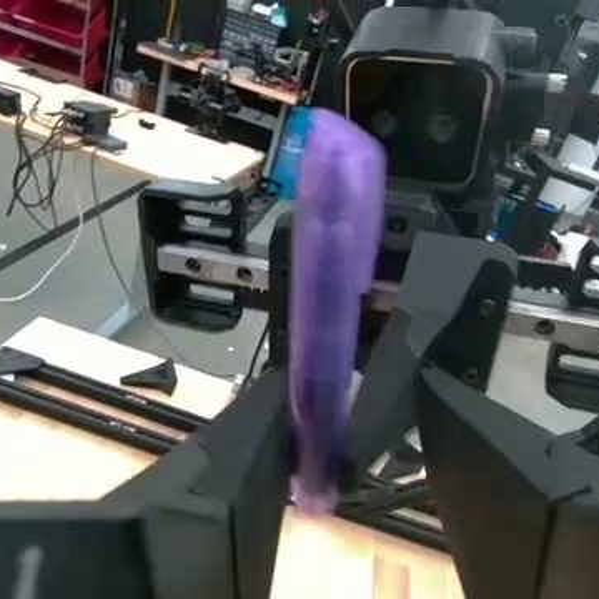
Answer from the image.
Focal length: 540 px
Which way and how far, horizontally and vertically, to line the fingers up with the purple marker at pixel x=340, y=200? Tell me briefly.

Move 0.5 centimetres left and 4.2 centimetres up.

